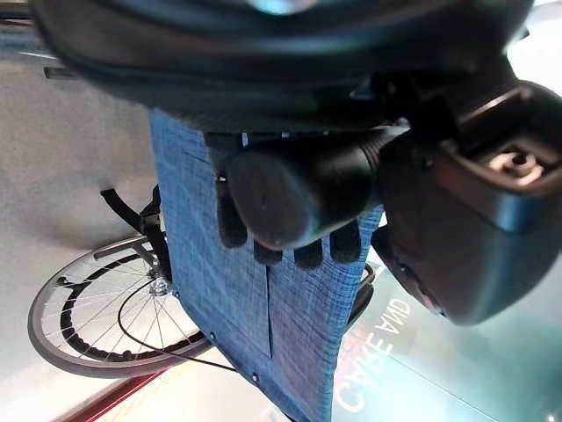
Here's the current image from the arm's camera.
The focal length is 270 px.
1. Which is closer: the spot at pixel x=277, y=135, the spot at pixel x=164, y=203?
spot at pixel x=277, y=135
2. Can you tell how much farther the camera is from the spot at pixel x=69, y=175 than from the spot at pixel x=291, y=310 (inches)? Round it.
12
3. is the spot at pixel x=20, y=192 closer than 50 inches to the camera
Yes.
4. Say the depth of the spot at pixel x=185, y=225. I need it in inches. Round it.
18
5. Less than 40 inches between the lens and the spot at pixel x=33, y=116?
Yes.
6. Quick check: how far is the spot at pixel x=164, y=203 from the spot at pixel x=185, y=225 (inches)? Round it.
4
